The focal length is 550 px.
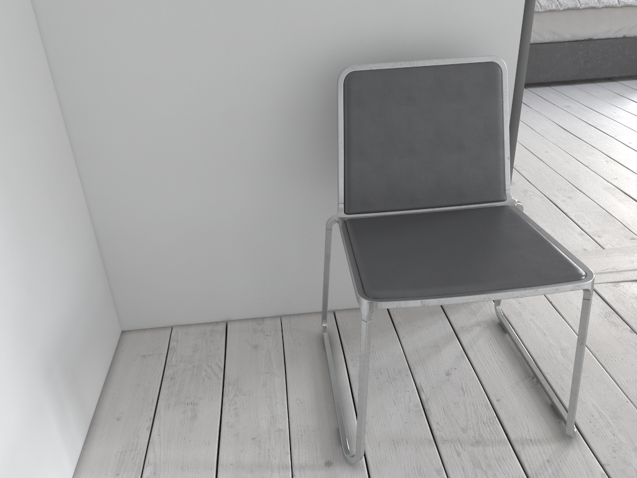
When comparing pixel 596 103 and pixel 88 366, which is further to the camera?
pixel 596 103

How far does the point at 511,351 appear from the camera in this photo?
159 centimetres

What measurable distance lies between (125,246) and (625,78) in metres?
4.05

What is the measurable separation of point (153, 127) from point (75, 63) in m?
0.24

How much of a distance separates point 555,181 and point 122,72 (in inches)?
79.9

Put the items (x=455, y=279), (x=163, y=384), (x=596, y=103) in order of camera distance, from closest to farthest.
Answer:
(x=455, y=279) → (x=163, y=384) → (x=596, y=103)

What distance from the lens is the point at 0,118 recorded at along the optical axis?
1.09m

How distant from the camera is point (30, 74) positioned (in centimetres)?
124

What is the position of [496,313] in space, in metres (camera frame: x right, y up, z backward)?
(0.55, -0.24, -1.72)

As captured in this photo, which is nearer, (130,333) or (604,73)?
(130,333)

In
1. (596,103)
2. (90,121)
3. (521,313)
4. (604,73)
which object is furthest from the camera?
(604,73)

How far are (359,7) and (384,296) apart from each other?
0.74 metres

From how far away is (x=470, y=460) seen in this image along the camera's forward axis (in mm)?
1271

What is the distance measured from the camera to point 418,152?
1.38m

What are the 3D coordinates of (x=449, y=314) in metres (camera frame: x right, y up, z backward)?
(0.42, -0.25, -1.75)

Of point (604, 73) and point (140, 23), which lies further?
point (604, 73)

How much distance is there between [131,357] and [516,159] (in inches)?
84.2

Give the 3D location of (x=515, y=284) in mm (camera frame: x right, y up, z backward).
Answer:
(386, -93, -1081)

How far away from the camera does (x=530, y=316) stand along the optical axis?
1724 millimetres

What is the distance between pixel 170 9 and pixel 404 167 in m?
0.69

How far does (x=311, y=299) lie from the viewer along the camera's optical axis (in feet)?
5.80

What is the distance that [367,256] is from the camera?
1.21 metres

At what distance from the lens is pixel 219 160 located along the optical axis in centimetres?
152
